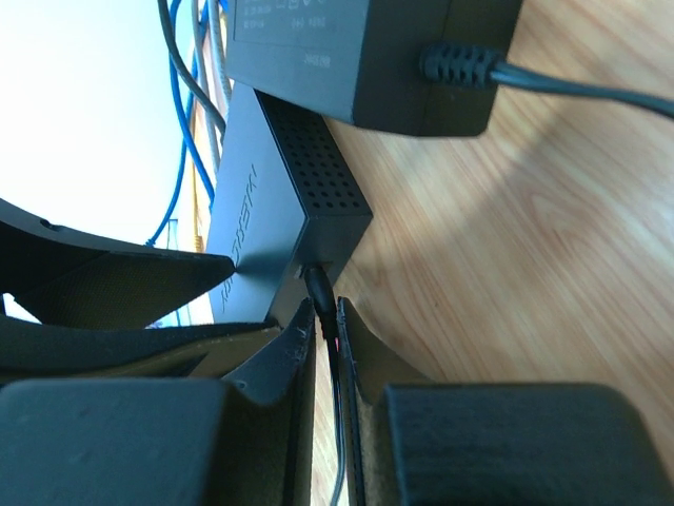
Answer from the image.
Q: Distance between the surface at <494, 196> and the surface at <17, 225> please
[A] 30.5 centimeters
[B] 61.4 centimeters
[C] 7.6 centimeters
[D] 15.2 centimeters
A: D
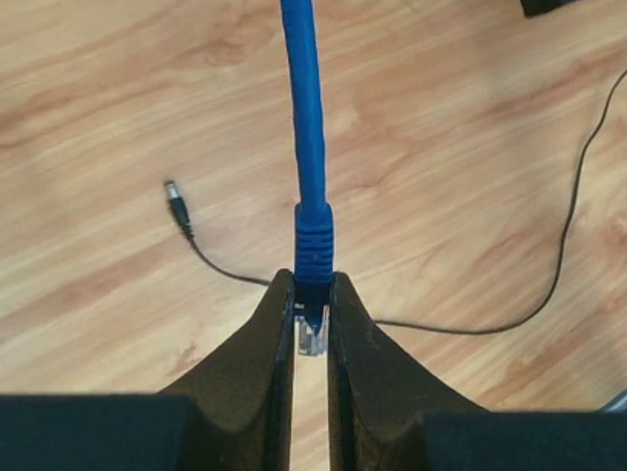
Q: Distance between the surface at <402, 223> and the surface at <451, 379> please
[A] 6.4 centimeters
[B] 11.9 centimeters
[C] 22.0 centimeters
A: B
